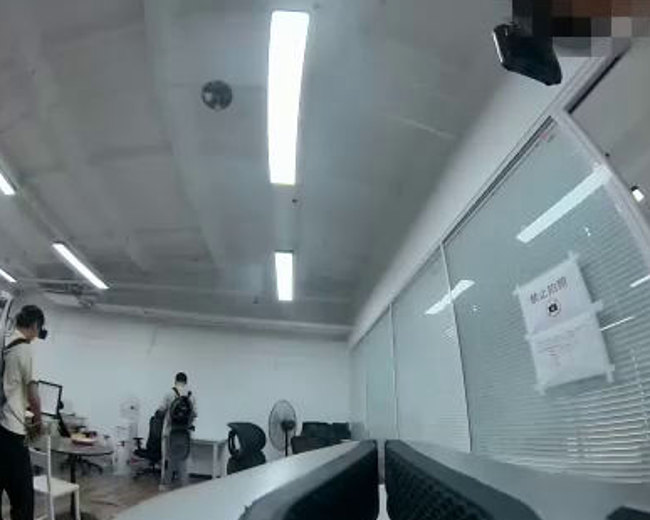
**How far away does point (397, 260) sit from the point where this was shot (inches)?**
102.5 inches.

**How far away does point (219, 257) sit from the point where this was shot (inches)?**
172.5 inches.

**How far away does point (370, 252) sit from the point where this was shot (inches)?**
150.8 inches.

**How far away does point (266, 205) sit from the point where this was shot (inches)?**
133.8 inches.

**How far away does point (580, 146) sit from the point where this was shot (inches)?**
27.8 inches.

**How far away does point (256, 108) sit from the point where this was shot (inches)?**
93.7 inches.

